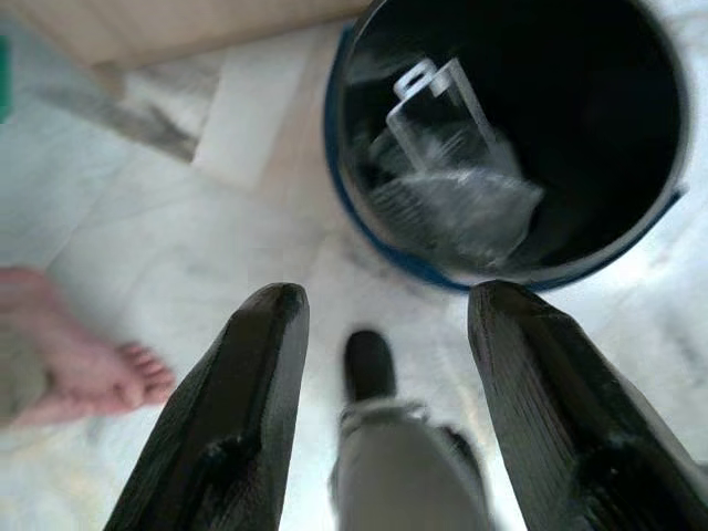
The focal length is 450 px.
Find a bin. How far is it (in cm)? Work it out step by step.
Location: (337, 145)
Opposite edges: (325, 146), (687, 146)
Span in the image = 687 - 325 = 362 px
Actual span: about 29.6 cm
Distance = focal length * actual span / span in the image = 450 * 29.6 / 362 = 36.8 cm
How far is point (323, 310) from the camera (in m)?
0.627
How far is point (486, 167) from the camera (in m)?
0.548
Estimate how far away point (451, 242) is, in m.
0.505
